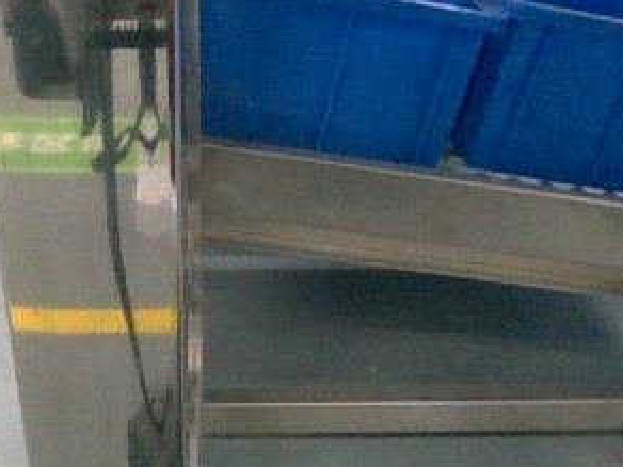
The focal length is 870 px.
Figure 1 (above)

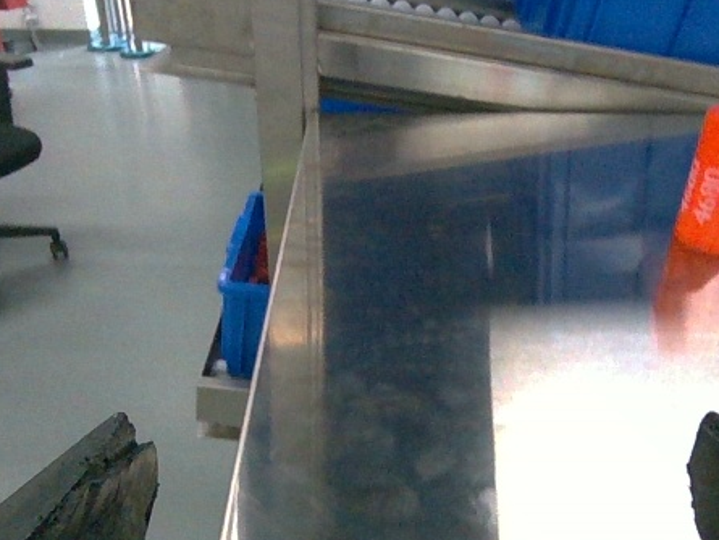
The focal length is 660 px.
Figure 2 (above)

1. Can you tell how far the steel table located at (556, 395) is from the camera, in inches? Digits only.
11.2
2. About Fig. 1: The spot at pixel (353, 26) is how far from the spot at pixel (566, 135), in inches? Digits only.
10.1
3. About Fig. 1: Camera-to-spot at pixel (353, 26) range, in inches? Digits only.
32.1
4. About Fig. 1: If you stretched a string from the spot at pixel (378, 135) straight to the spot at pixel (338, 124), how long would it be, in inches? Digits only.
1.7
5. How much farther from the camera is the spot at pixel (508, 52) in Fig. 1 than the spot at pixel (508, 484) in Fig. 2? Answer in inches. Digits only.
24.2
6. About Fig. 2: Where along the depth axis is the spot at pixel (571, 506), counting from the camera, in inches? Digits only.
9.0
